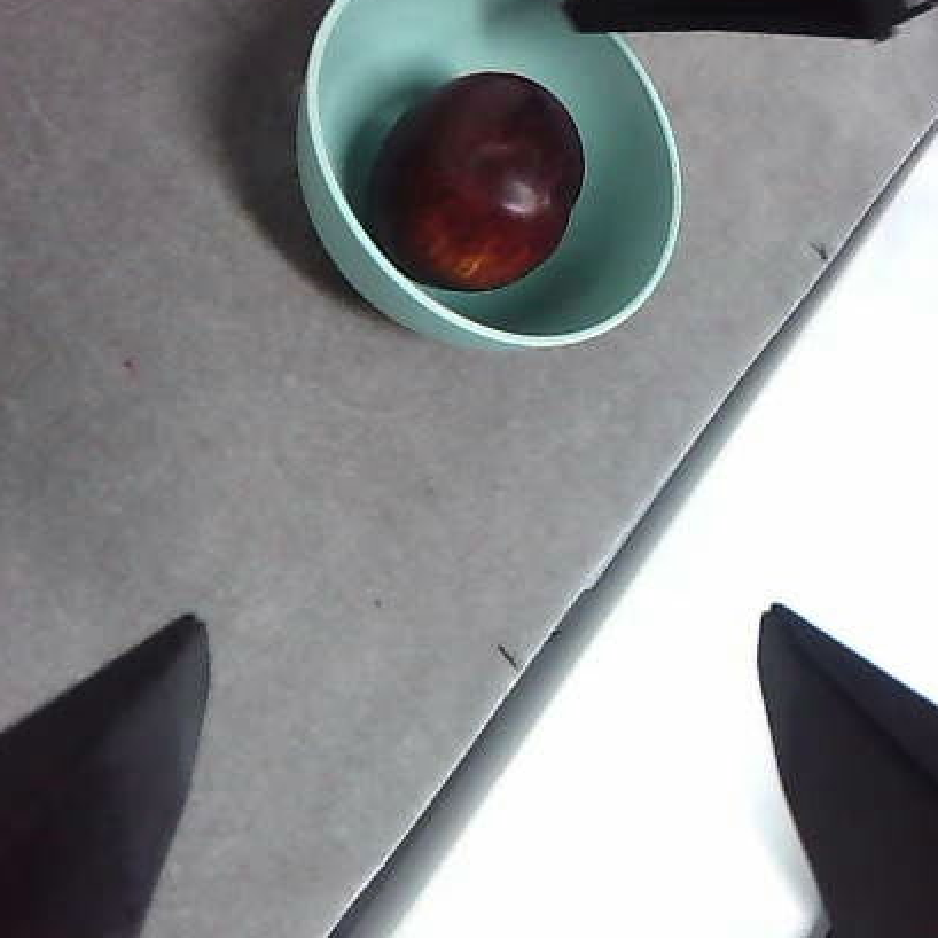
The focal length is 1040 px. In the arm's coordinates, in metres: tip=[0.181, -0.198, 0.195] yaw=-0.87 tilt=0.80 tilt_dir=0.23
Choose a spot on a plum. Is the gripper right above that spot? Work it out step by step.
Plum: at (480, 184)
Where the gripper would land: (208, 704)
Error right in the picture ≈ 0.052 m
Error up in the picture ≈ 0.136 m
Picture right, in the arm's axes = (cos(yaw), sin(yaw)) = (cos(-0.87), sin(-0.87)) = (0.645, -0.764)
Picture up, in the arm's axes = (-sin(yaw), cos(yaw)) = (0.764, 0.645)
Move = error right × picture right + error up × picture up = 0.052 × (0.645, -0.764) + 0.136 × (0.764, 0.645) = (0.137, 0.048) m
New position = tip + move = (0.181, -0.198) + (0.137, 0.048) = (0.318, -0.150) m
Distance to move = √(0.137² + 0.048²) = 0.145 m
Lined up (within 0.02 m)? 0.145 ≥ 0.02, so no
